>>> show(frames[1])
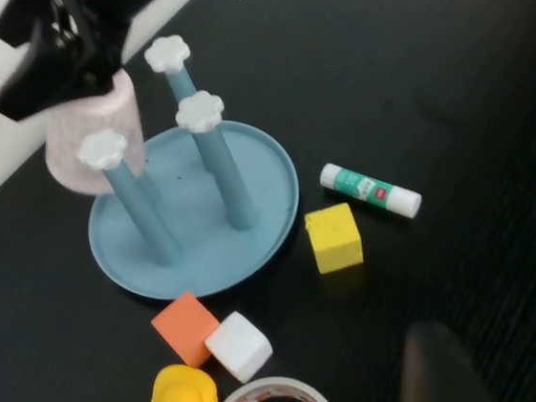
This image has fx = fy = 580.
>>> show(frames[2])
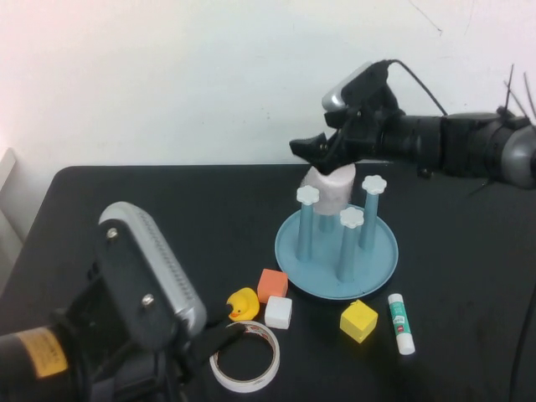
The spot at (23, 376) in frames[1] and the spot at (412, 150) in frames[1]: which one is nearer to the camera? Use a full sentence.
Looking at the spot at (23, 376) in frames[1] and the spot at (412, 150) in frames[1], what sits nearer the lens is the spot at (23, 376) in frames[1].

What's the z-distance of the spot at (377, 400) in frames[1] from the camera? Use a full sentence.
From the lens, the spot at (377, 400) in frames[1] is about 39.9 cm away.

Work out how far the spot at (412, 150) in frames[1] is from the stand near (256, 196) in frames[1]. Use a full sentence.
Taking depth into account, the spot at (412, 150) in frames[1] and the stand near (256, 196) in frames[1] are 15.0 cm apart.

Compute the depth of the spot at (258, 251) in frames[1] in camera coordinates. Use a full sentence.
Measured from the camera, the spot at (258, 251) in frames[1] is 49.5 cm away.

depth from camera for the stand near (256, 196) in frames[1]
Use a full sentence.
The photo places the stand near (256, 196) in frames[1] at a depth of 53.5 cm.

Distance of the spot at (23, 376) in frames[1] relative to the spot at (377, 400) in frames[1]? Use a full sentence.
Measured point to point, the spot at (377, 400) in frames[1] and the spot at (23, 376) in frames[1] are 27.3 cm apart.

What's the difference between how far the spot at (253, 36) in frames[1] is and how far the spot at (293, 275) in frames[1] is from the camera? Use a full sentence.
Compared with the spot at (293, 275) in frames[1], the spot at (253, 36) in frames[1] is farther from the lens by 21.7 cm.

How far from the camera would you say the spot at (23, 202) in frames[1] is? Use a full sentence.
Along the camera's viewing axis, the spot at (23, 202) in frames[1] is 58.1 cm out.

